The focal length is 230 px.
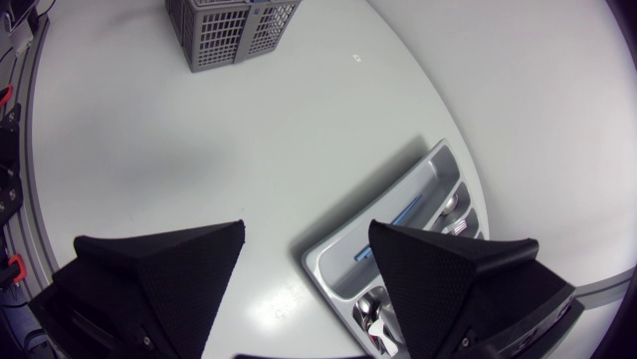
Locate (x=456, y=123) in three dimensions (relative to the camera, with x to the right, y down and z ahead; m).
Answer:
(0.443, -0.135, 0.570)

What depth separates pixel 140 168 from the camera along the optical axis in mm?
212

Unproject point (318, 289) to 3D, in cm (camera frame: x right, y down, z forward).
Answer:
(1.1, 15.6, 26.2)

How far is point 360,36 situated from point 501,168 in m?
0.550

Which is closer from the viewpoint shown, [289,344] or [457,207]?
[289,344]

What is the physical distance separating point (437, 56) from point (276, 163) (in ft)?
1.857

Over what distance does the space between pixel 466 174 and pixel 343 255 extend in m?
0.447

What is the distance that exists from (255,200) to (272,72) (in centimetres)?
19.9

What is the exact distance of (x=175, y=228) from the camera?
21.4 cm

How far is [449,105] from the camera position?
56.3 centimetres

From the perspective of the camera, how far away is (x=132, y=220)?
0.192m

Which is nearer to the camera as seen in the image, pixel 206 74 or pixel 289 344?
pixel 289 344

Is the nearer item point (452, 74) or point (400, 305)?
point (400, 305)

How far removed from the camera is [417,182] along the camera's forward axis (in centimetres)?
39.8

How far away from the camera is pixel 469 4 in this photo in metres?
0.356

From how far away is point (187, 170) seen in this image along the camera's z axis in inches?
9.35

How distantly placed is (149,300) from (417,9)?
2.449ft

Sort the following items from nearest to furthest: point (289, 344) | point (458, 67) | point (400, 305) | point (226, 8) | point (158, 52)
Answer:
point (400, 305) → point (226, 8) → point (289, 344) → point (158, 52) → point (458, 67)

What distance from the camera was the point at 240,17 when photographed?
8.62 inches

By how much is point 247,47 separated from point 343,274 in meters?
0.345

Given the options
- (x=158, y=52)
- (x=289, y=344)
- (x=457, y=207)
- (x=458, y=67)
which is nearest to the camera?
(x=289, y=344)

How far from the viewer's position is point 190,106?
0.258 metres

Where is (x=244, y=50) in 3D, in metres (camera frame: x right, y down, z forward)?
(-0.093, -0.169, 0.284)
